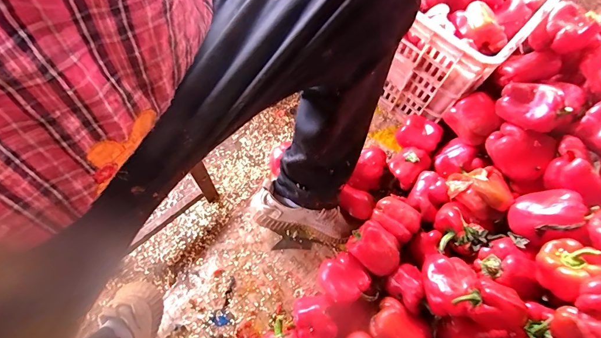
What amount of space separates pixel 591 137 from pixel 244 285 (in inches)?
28.42

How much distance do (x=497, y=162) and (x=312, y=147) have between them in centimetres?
40.4

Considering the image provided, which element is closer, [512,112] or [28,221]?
[28,221]

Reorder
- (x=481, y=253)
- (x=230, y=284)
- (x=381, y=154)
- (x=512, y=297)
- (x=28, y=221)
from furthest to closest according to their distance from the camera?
(x=381, y=154) → (x=230, y=284) → (x=481, y=253) → (x=512, y=297) → (x=28, y=221)

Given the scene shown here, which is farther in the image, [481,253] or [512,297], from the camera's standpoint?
[481,253]

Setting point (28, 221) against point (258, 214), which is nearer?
point (28, 221)

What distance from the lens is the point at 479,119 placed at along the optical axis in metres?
0.663

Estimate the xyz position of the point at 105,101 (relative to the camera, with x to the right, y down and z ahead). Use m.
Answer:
(-0.122, -0.042, 0.208)

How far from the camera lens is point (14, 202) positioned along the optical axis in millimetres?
205

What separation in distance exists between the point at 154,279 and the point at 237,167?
302 millimetres

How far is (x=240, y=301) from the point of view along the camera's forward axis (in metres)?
0.676

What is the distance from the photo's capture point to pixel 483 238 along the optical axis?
23.97 inches

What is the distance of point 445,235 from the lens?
0.676 m

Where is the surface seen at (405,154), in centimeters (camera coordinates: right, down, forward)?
(23.4, -3.2, 74.2)

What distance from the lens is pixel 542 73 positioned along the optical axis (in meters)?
0.706

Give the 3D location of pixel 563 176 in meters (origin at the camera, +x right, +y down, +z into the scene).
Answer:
(0.463, 0.014, 0.588)

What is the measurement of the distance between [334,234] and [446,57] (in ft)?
1.343

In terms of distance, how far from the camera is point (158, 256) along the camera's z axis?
715 millimetres

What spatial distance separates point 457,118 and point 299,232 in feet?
1.374

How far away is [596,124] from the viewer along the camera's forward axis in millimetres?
623

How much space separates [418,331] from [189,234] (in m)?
0.499

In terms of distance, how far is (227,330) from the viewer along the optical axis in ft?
2.134

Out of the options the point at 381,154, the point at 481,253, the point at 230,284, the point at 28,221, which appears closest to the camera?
the point at 28,221
